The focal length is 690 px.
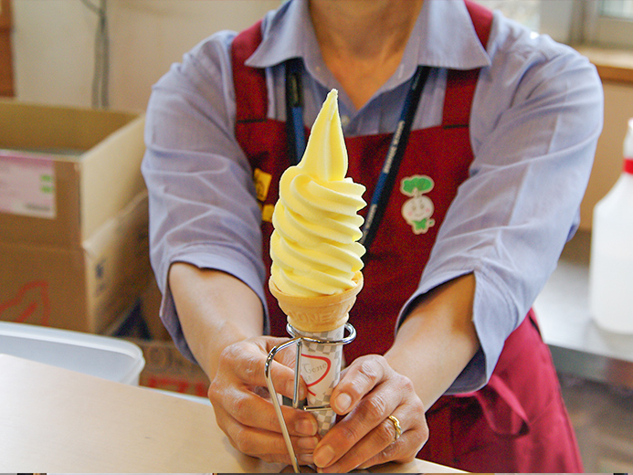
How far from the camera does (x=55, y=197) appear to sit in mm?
1414

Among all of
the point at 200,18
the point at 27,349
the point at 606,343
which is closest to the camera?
the point at 27,349

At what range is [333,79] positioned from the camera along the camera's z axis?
1085mm

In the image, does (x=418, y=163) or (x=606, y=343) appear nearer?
(x=418, y=163)

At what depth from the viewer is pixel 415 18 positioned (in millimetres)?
1087

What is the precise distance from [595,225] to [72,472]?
3.83ft

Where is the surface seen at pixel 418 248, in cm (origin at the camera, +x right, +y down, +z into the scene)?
(15, 2, 102)

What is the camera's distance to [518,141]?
990 mm

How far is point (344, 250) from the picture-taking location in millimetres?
553

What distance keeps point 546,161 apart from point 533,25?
3.38 feet

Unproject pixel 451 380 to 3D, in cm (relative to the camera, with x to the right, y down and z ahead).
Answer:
(16, 17, 83)

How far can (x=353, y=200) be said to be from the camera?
55 cm

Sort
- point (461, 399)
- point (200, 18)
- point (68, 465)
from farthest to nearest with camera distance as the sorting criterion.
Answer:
point (200, 18) > point (461, 399) > point (68, 465)

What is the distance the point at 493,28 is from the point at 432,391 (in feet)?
1.97

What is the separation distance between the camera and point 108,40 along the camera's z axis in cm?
185

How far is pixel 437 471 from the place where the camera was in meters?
0.62

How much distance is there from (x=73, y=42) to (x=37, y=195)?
705 millimetres

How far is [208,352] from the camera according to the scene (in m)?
0.84

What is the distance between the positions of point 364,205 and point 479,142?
52 cm

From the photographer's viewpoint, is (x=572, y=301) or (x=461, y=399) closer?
(x=461, y=399)

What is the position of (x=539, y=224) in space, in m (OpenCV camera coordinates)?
(0.30, -0.02, 0.91)

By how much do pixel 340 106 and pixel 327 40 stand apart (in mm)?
117

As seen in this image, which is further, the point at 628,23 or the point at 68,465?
the point at 628,23
